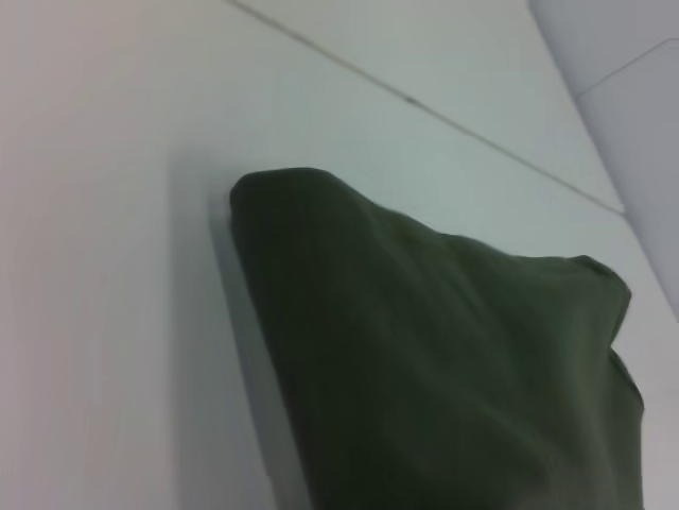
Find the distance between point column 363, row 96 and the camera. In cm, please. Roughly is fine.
Point column 363, row 96 is at a depth of 38 cm.
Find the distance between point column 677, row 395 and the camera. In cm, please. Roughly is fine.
Point column 677, row 395 is at a depth of 58 cm.
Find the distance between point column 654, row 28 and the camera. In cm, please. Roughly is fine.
Point column 654, row 28 is at a depth of 76 cm.
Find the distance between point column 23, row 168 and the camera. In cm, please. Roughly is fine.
Point column 23, row 168 is at a depth of 19 cm.
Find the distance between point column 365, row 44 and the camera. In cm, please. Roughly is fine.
Point column 365, row 44 is at a depth of 41 cm.
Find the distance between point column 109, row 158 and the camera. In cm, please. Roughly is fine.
Point column 109, row 158 is at a depth of 21 cm.
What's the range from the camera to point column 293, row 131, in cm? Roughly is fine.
The photo places point column 293, row 131 at a depth of 30 cm.
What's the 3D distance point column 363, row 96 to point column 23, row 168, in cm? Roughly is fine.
A string stretched from point column 363, row 96 to point column 23, row 168 would measure 23 cm.
